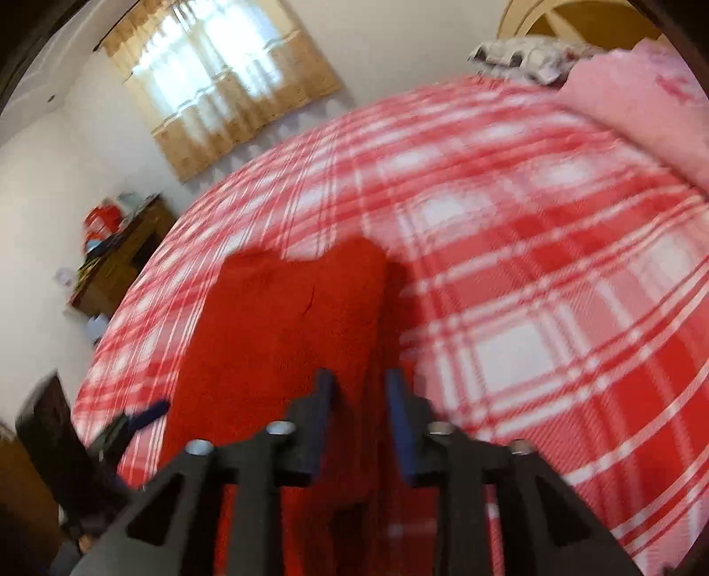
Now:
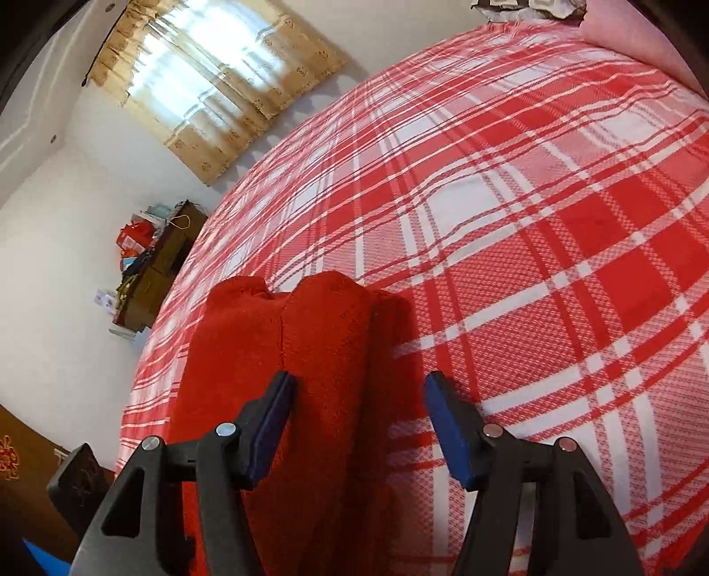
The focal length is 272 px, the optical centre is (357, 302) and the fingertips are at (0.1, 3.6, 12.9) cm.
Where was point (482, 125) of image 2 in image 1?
[463, 161]
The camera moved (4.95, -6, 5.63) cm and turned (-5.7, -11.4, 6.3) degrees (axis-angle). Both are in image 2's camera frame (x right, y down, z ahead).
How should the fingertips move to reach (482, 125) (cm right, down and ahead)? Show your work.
In image 1: (463, 161)
Lens distortion: too large to triangulate
Depth ≈ 17.0 cm
Right of the camera ≈ 10.3 cm
Down from the camera ≈ -14.6 cm
Offset = (right, down, depth) - fingertips = (10.3, -14.6, 17.0) - (0.1, 3.6, 12.9) = (10.2, -18.2, 4.1) cm
If I closed now, would that point be between the fingertips? no
